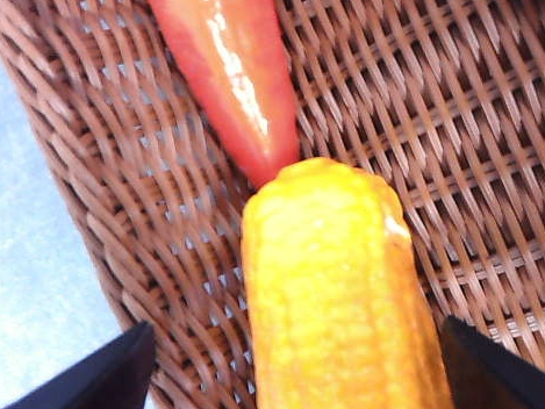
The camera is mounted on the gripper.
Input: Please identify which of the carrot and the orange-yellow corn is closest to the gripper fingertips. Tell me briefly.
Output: Pretty sure it's the orange-yellow corn.
